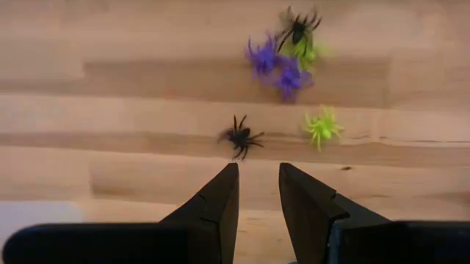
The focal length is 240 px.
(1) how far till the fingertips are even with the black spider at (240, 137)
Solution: Roughly 7.3 centimeters ahead of the tips.
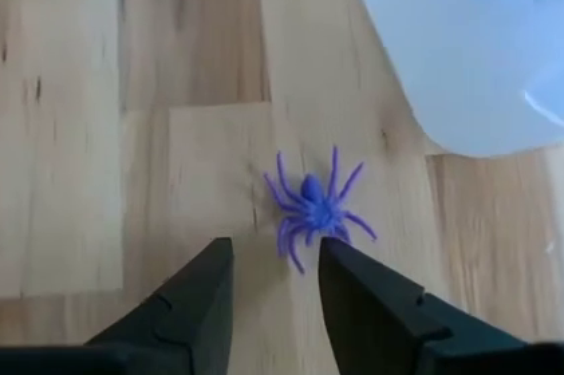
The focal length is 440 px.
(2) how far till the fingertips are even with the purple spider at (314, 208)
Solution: Roughly 1.4 centimeters ahead of the tips.
